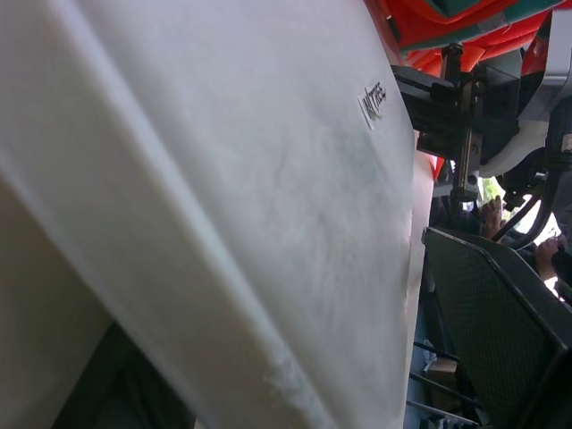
Is the spot at (452, 235) more distant from the camera than 4 centimeters? Yes
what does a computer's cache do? It keeps recently or often used data close by so it can be fetched faster.
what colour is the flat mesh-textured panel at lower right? black
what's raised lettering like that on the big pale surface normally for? showing a brand or name
Does the gap between the lens and the spot at (115, 120) exceed 2.6 centimeters? Yes
Which of the two, the spot at (12, 323) or the spot at (553, 86), is further from the camera? The spot at (553, 86)
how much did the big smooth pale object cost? can't tell from the photo
Give me the depth of the spot at (231, 178). 5.9 centimeters
